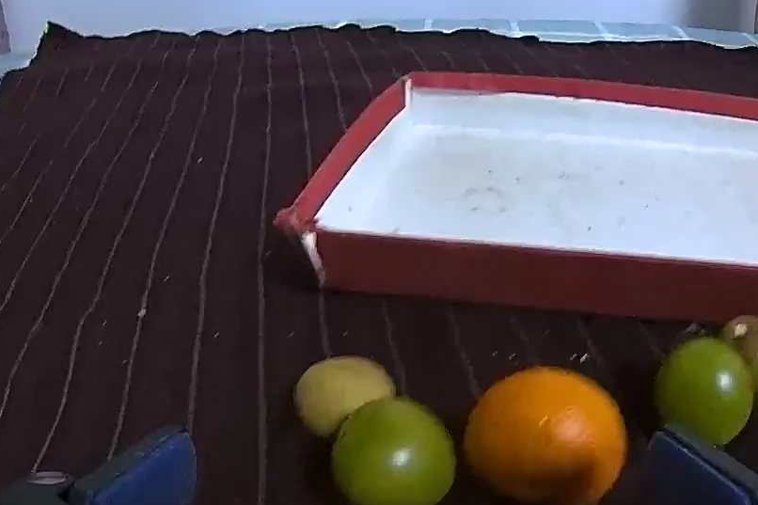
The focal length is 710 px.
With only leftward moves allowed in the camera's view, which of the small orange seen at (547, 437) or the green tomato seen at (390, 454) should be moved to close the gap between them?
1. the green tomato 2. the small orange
2. the small orange

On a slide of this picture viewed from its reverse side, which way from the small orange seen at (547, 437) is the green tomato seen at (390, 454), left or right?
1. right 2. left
1. right

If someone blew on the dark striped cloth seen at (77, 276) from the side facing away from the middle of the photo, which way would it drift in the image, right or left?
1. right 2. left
1. right

